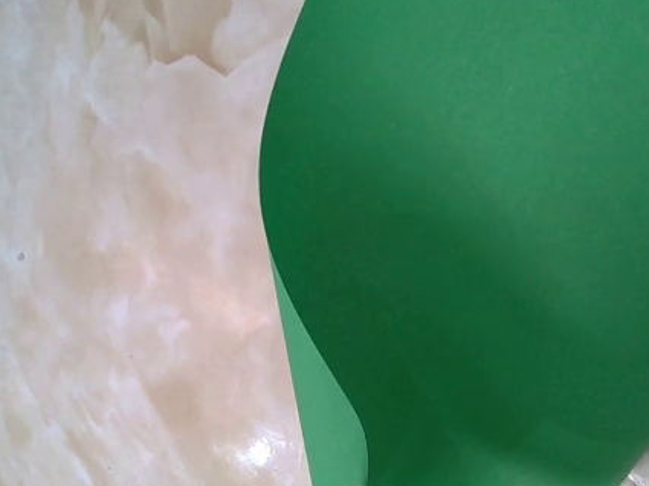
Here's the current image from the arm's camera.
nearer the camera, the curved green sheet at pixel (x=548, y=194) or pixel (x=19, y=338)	the curved green sheet at pixel (x=548, y=194)
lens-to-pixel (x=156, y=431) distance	196 mm
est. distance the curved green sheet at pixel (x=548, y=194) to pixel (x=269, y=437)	100 mm
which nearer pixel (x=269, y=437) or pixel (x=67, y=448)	pixel (x=269, y=437)
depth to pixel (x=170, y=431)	191 mm
